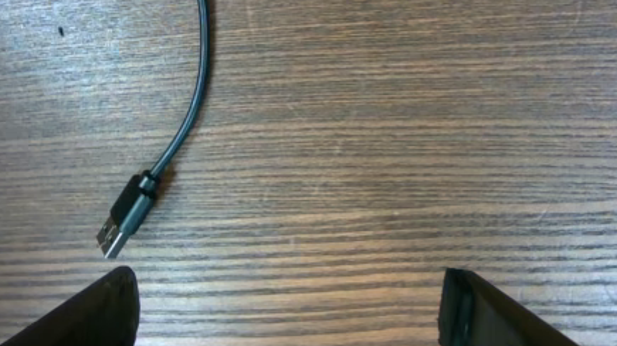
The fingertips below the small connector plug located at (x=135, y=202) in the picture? Yes
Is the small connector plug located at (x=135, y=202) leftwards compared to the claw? Yes
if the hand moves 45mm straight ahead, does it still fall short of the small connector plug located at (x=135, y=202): Yes
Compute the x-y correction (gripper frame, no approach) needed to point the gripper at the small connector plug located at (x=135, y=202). Left 59mm / down 25mm
